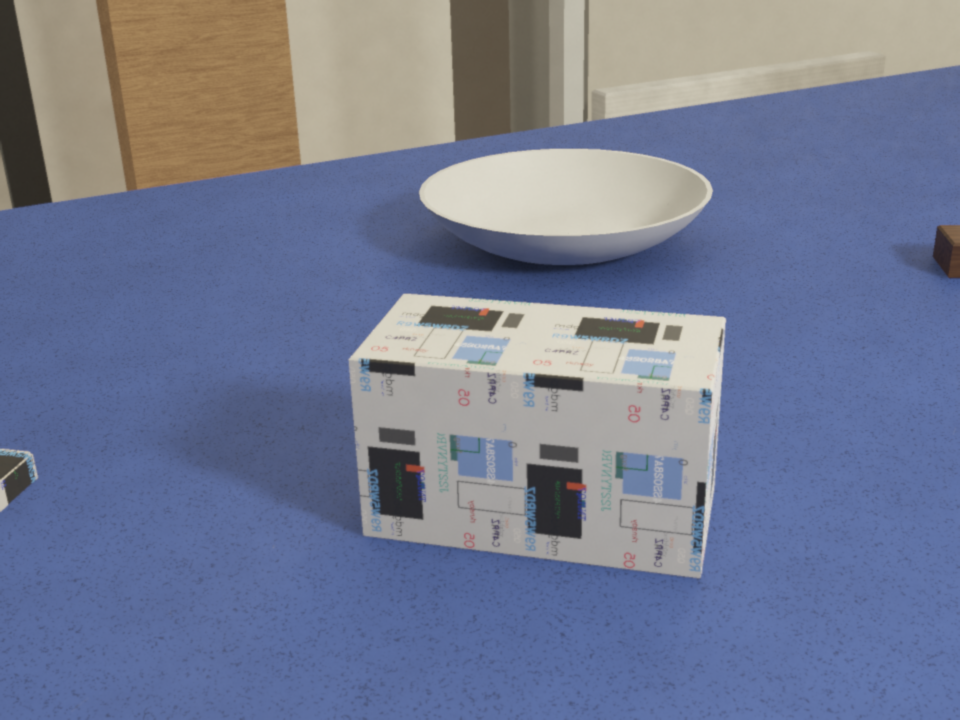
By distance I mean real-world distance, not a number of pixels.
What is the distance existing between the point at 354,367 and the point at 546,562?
10.1 cm

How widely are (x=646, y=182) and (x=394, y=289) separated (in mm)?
207

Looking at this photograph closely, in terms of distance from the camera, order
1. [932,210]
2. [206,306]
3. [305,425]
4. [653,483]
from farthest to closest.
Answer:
[932,210] → [206,306] → [305,425] → [653,483]

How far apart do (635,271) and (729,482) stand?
0.242 metres

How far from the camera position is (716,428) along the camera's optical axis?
447 mm

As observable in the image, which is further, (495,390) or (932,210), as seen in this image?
(932,210)

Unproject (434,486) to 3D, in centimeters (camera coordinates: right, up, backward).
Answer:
(-1.7, -4.7, -43.2)

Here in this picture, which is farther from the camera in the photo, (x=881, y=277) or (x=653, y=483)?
(x=881, y=277)

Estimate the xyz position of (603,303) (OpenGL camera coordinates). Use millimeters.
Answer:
(69, 32, -655)

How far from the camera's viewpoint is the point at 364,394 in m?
0.423

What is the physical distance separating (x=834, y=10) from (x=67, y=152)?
2439 millimetres

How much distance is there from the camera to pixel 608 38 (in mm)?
3588

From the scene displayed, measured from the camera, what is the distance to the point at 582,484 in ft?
1.363

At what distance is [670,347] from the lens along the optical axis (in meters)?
0.418

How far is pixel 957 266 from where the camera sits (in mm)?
669

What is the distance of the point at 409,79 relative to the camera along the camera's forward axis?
3428mm

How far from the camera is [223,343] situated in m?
0.619

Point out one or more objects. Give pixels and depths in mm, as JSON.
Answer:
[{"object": "bowl", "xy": [565, 203], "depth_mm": 797}]
